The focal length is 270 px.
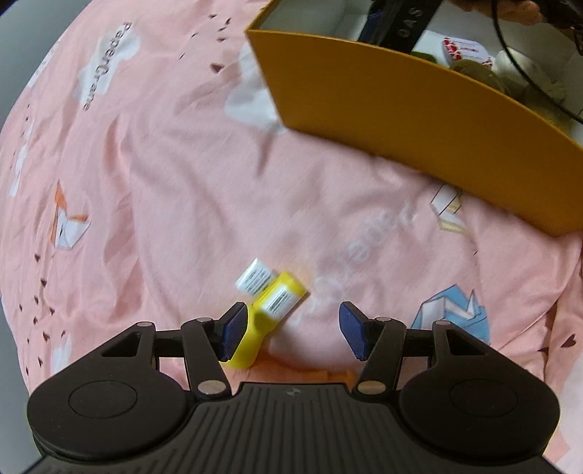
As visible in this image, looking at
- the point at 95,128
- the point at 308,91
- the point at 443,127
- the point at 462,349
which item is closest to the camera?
the point at 462,349

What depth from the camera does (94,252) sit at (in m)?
0.228

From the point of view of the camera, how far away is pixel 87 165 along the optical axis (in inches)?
10.01

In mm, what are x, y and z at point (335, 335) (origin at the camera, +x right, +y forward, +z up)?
(31, 185, -64)

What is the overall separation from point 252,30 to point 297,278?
168mm

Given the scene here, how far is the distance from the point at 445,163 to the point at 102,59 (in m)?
0.511

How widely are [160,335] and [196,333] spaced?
1.4 centimetres

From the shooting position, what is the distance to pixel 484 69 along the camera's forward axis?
17.6 centimetres

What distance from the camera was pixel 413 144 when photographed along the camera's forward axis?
0.567ft

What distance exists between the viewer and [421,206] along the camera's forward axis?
7.89 inches

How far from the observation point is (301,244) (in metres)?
0.195

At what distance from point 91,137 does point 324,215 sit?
0.328 metres

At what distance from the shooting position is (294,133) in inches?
8.32

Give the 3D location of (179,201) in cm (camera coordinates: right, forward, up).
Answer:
(-9.2, 20.9, 3.6)

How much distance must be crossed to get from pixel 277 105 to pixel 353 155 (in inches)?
2.87

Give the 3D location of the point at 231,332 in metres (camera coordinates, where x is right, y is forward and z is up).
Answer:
(-0.026, 0.111, -0.038)

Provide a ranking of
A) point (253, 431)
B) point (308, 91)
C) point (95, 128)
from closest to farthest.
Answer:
point (253, 431), point (308, 91), point (95, 128)

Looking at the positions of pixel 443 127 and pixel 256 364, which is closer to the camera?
pixel 443 127

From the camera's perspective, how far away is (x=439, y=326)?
0.295 ft

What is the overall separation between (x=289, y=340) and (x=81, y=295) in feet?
0.766

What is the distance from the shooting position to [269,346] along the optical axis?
19.3cm

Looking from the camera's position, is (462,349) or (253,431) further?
(462,349)

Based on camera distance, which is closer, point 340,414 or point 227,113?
point 340,414
